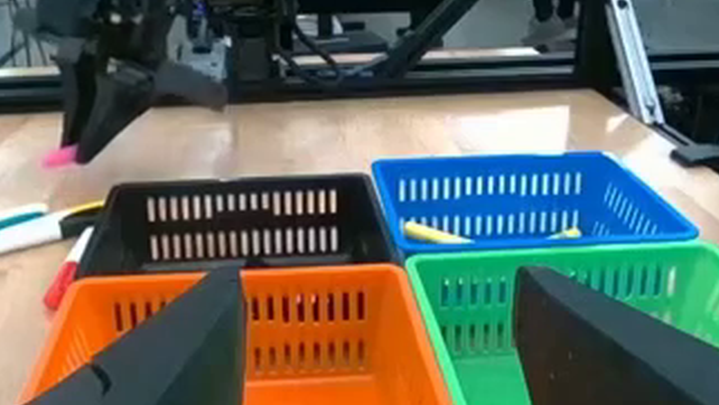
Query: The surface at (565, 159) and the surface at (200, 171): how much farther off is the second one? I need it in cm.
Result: ~11.8 cm
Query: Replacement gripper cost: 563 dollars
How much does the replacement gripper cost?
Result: The replacement gripper costs 563 dollars.
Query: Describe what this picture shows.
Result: Four plastic baskets in black, blue, orange and green sit on a wooden tabletop with some pens or markers, with robot grippers in view.
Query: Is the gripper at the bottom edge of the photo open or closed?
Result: The gripper is open.
